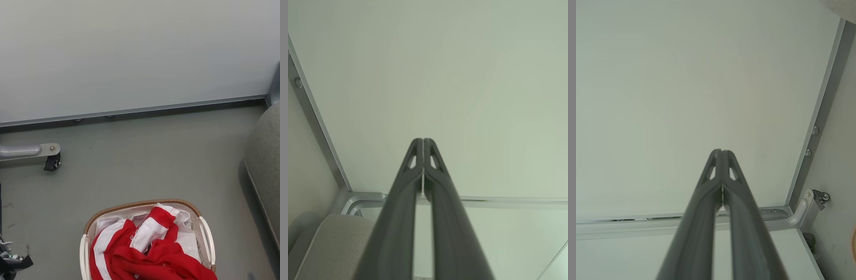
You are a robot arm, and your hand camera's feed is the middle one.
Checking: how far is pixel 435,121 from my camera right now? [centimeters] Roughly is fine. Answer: 66 centimeters
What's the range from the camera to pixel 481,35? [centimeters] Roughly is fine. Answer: 49 centimeters
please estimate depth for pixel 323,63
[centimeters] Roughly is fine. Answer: 55 centimeters
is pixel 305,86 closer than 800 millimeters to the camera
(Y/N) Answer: Y
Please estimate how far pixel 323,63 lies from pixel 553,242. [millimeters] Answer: 1434 millimeters
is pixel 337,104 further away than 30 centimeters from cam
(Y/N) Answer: Y
